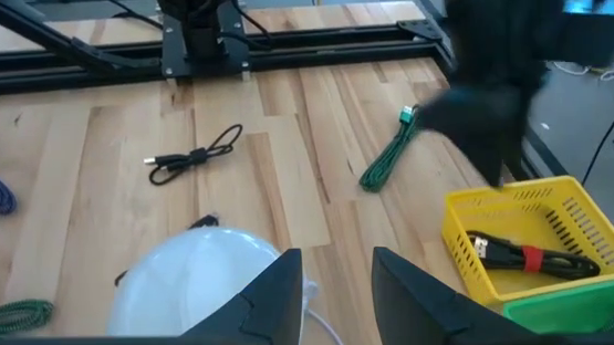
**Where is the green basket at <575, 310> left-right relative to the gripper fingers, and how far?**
Right: 24.2 cm.

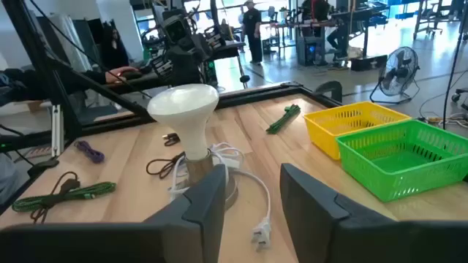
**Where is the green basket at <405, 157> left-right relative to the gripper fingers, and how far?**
Right: 27.7 cm.

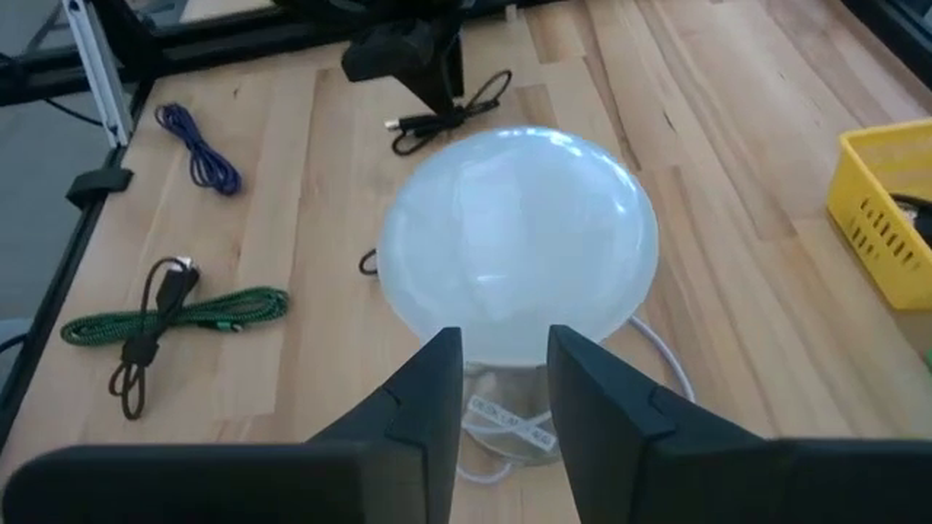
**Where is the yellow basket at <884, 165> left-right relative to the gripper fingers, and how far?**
Right: 26.8 cm.

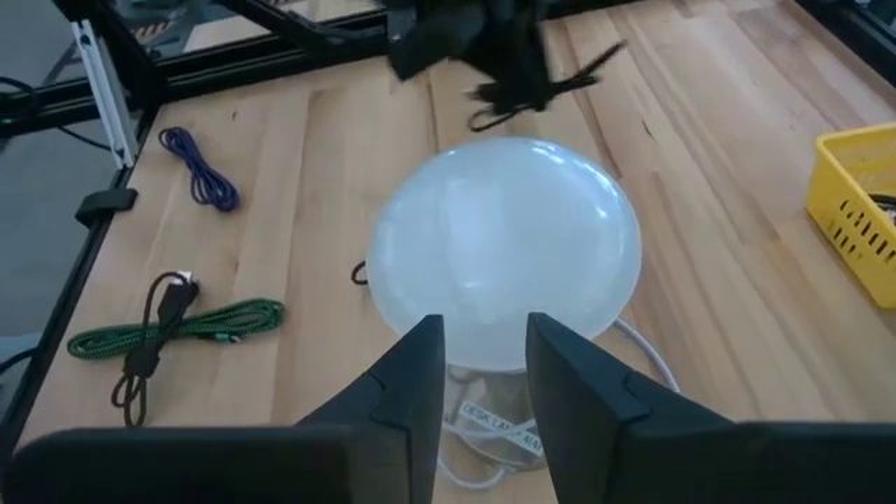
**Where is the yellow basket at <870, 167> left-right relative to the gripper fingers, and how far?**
Right: 27.8 cm.

